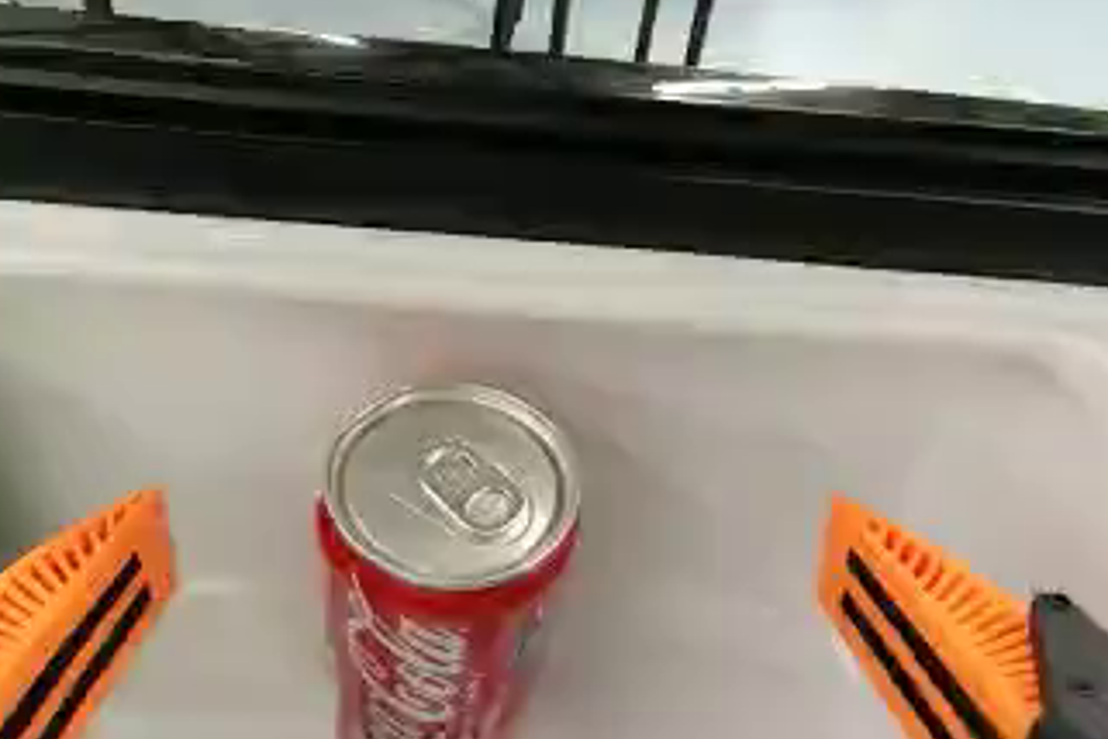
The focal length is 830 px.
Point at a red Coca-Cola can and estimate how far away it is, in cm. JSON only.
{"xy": [453, 485], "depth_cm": 17.3}
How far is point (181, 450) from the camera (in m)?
0.216
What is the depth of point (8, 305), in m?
0.189
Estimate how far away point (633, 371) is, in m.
0.198
